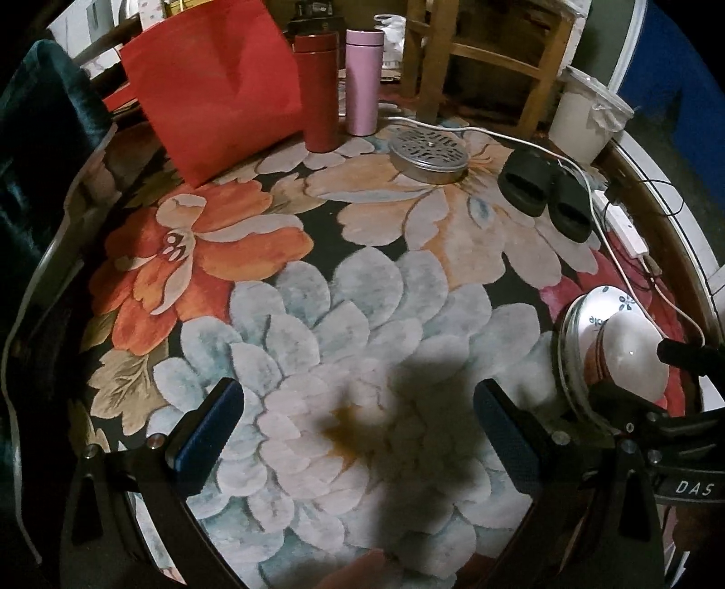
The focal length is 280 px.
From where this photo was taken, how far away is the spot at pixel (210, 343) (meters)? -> 0.279
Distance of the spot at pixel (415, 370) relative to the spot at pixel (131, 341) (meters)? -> 0.355
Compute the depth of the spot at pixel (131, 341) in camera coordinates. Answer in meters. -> 0.269
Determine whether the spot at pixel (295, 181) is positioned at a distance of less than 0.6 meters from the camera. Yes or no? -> yes
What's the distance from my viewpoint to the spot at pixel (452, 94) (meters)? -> 0.629
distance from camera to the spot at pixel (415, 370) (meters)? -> 0.278
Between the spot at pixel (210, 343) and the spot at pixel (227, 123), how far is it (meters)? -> 0.330
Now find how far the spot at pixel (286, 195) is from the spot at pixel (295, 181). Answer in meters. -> 0.036
